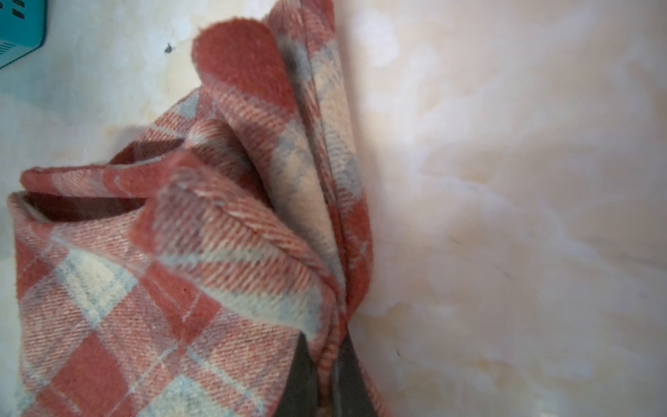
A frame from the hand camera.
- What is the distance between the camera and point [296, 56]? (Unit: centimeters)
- 8.5 cm.
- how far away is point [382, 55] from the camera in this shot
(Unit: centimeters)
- Maybe 9.5 cm.
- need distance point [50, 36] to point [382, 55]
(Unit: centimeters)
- roughly 35.5 cm
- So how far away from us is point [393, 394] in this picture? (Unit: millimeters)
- Roughly 93 mm from the viewpoint.
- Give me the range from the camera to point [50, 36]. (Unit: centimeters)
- Roughly 24.1 cm from the viewpoint.
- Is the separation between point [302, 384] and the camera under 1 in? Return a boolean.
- false
